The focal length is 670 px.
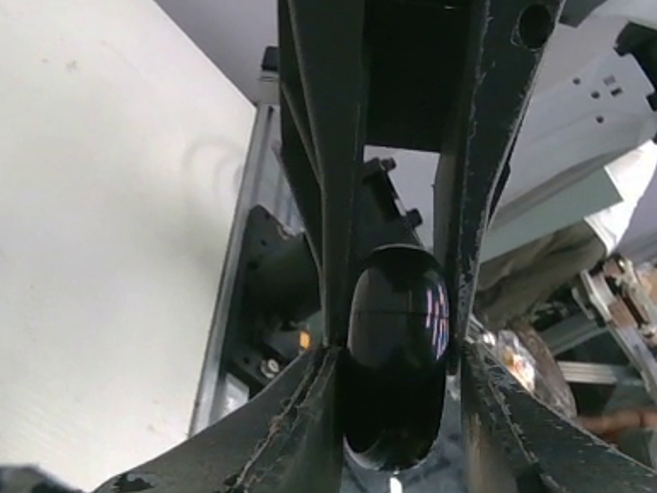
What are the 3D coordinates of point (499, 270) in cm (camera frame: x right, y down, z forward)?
(59.6, 8.3, 228.9)

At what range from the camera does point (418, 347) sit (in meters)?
0.13

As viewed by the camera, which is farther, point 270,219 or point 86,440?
point 270,219

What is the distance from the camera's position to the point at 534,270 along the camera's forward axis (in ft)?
7.48

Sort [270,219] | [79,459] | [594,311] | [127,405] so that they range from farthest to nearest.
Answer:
[594,311] → [270,219] → [127,405] → [79,459]

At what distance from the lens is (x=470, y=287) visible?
150mm

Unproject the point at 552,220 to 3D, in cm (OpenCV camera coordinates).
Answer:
(30.3, -3.5, 88.4)

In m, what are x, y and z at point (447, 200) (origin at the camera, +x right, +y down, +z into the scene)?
(0.028, -0.011, 0.153)

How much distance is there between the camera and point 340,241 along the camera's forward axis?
0.15 m

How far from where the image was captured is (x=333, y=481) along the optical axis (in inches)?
5.13

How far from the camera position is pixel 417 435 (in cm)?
12.7

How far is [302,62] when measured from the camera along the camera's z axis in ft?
0.48

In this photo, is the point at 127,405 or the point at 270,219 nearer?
the point at 127,405

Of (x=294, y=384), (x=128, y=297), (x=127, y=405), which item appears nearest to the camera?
(x=294, y=384)

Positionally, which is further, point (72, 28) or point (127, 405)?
point (72, 28)

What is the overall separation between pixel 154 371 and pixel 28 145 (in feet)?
0.52

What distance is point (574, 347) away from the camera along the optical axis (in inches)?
116.41

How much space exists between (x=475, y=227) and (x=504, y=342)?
914 mm

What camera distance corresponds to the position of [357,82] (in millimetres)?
147

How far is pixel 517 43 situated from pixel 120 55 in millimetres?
497

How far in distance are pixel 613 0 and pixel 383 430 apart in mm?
281

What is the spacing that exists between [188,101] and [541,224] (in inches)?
19.64
